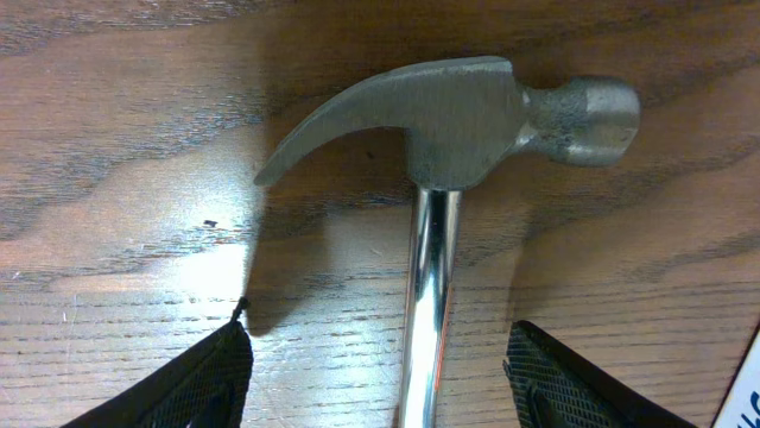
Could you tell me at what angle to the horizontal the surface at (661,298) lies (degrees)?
0 degrees

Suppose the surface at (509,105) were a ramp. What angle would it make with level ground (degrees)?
9 degrees

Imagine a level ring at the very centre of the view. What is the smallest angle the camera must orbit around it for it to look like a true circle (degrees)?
24 degrees

